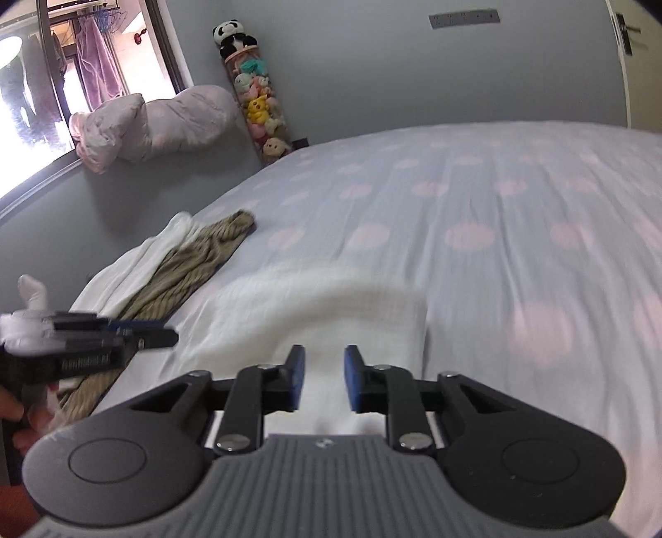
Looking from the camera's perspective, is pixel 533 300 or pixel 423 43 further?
pixel 423 43

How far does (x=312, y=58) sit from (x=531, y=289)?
2132mm

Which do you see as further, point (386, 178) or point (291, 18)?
point (291, 18)

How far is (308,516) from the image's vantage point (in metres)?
0.039

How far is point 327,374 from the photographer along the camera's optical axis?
191 millimetres

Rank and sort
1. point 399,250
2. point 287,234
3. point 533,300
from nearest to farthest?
point 533,300, point 399,250, point 287,234

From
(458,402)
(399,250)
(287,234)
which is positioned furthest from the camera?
(287,234)

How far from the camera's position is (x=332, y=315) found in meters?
0.203

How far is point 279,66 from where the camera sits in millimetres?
1846

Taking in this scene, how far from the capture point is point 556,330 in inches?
8.80

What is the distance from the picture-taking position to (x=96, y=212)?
1227mm

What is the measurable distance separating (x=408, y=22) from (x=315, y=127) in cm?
102.8

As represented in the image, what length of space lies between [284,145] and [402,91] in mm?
935

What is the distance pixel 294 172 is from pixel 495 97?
1406 millimetres

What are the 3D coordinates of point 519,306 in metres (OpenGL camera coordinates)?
(0.188, -0.028, -0.262)

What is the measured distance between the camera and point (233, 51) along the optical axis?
1.695 meters

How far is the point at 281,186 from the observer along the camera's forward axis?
833mm

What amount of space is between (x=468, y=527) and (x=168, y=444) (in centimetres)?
5.9

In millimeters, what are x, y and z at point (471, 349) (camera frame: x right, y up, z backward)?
(126, -62, -245)

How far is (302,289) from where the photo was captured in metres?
0.205

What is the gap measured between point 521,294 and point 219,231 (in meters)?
0.538

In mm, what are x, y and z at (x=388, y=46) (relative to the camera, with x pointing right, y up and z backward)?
(382, 1444, -1512)
